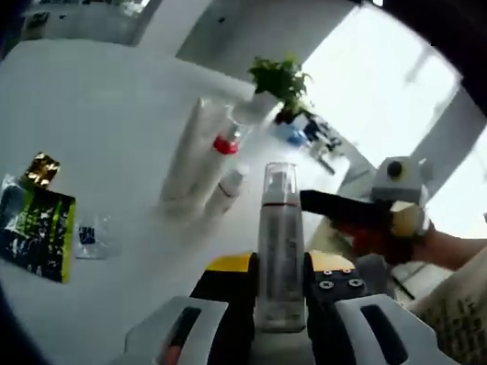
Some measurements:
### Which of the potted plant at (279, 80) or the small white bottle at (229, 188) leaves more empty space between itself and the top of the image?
the small white bottle

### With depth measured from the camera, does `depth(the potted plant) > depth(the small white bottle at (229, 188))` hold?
yes

